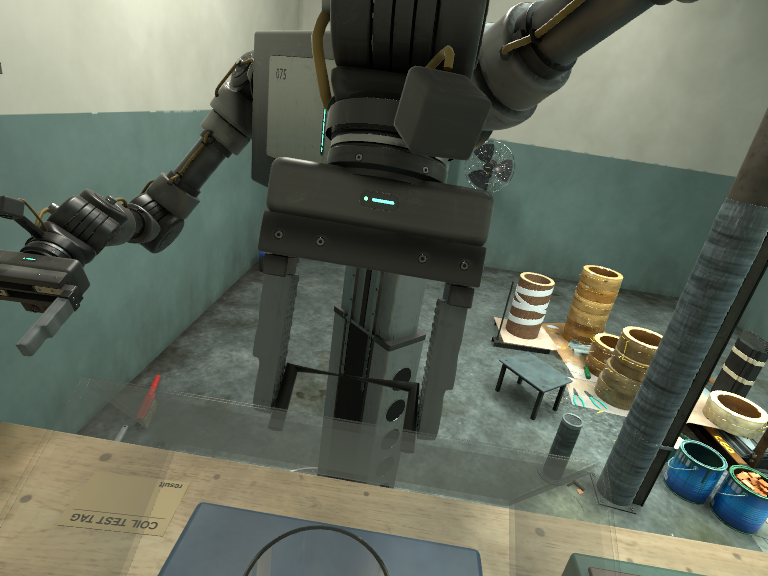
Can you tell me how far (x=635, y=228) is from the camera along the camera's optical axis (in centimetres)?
412.6

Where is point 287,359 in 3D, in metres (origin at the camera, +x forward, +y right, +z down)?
(2.423, -0.534, 0.395)

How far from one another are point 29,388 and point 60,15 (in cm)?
120.6

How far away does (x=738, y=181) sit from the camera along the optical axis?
1347 mm

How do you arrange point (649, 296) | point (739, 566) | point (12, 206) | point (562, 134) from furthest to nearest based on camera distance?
point (649, 296), point (562, 134), point (739, 566), point (12, 206)

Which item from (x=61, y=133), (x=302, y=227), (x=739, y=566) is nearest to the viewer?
(x=302, y=227)

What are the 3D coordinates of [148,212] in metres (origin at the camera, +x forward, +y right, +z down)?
(0.897, -0.482, -0.155)

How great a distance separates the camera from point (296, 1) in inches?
141.37

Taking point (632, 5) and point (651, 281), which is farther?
point (651, 281)

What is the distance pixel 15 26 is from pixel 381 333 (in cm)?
134.0

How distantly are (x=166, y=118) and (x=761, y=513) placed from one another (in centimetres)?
299.5

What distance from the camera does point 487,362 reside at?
106.08 inches

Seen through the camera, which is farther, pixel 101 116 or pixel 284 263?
pixel 101 116

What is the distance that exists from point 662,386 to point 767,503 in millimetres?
678

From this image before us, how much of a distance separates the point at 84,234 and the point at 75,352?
4.384 ft

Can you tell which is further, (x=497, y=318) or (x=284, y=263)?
(x=497, y=318)

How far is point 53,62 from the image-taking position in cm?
136.4

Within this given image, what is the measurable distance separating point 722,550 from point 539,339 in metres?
2.47

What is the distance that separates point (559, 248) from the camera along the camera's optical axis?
13.969 ft

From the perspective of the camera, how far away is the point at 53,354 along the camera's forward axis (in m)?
1.56

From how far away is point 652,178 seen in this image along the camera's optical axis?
3944 mm

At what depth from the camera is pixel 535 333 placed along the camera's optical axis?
2.95m

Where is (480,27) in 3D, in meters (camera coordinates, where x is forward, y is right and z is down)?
(0.200, 0.044, -0.119)
